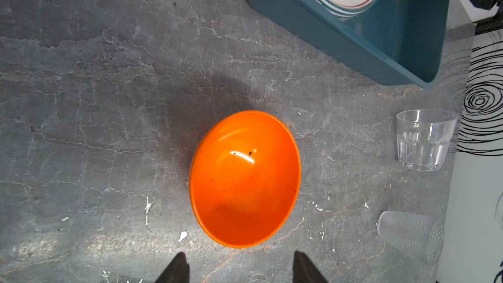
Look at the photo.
Prompt: Gripper shoves the frosted tumbler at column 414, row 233 sideways, camera view: which way does it go, right or left?
Response: right

Prompt: If a spotlight crossed the photo starting at the left edge, would it light the frosted tumbler after or before lighting the centre?
Response: after

